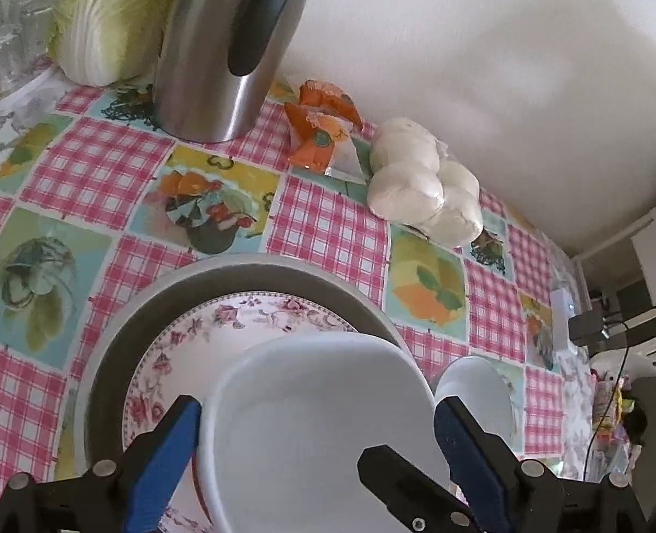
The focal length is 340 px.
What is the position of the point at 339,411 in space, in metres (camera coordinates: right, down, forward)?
(0.006, 0.075, 0.163)

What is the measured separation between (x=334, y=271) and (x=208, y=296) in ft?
0.479

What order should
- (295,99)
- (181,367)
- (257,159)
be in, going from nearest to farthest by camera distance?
1. (181,367)
2. (257,159)
3. (295,99)

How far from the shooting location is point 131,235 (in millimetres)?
243

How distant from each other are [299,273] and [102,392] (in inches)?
5.80

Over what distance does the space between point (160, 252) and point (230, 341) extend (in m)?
0.104

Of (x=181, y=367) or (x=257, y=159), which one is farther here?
(x=257, y=159)

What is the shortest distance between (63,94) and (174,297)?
1.083ft

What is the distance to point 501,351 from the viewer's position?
0.378 metres

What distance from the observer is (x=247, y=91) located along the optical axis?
0.954ft

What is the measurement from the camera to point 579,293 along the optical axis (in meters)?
0.594

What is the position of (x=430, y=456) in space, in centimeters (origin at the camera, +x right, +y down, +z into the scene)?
(5.1, 9.1, 14.0)

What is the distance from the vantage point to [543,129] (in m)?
0.446

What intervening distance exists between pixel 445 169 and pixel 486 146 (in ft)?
0.662

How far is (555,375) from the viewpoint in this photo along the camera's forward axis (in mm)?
425

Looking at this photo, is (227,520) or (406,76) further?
(406,76)

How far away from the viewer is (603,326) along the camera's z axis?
0.389 meters

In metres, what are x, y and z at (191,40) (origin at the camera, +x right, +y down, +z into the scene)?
(-0.112, -0.199, 0.224)

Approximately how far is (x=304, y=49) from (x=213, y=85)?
0.686ft

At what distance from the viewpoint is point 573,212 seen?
0.578 meters

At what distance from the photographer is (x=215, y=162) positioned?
0.314 m

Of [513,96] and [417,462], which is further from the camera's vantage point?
[513,96]

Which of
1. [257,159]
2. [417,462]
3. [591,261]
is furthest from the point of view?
[591,261]
